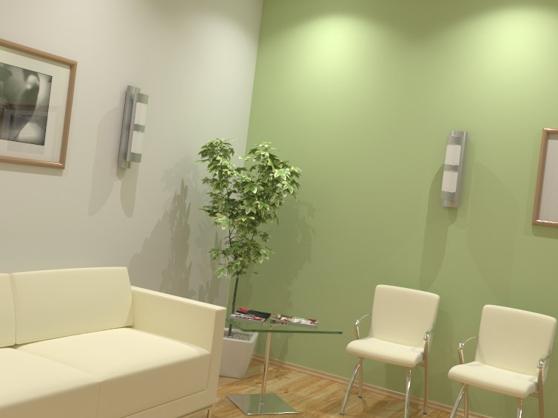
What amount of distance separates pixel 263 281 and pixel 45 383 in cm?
301

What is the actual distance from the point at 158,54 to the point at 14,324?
2269mm

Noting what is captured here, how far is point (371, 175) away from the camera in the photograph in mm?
5375

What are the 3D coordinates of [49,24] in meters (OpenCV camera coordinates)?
(-1.40, -1.13, 3.96)

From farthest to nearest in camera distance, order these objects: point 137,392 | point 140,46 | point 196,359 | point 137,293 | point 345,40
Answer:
point 345,40 → point 140,46 → point 137,293 → point 196,359 → point 137,392

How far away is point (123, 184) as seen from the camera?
4.68 m

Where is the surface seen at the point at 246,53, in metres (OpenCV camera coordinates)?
(-0.29, -1.39, 5.83)

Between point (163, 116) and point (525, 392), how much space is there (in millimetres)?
3119

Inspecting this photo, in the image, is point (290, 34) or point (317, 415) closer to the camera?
point (317, 415)

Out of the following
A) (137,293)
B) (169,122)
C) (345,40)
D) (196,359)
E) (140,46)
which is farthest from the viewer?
(345,40)

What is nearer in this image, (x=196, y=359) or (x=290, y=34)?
(x=196, y=359)

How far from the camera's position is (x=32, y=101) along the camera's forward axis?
12.9ft

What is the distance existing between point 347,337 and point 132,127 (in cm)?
244

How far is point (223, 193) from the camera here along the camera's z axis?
5085 mm

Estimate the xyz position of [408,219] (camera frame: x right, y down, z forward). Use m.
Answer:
(1.02, 0.08, 5.21)

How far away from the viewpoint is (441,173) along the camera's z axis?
16.7 ft

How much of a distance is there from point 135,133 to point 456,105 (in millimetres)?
2433

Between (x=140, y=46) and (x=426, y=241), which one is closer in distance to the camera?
(x=140, y=46)

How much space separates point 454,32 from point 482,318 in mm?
2186

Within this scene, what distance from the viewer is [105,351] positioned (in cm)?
358

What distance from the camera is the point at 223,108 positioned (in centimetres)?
562

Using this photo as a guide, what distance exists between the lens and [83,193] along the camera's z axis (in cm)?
436

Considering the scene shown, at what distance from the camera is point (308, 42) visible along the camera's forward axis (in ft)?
18.7
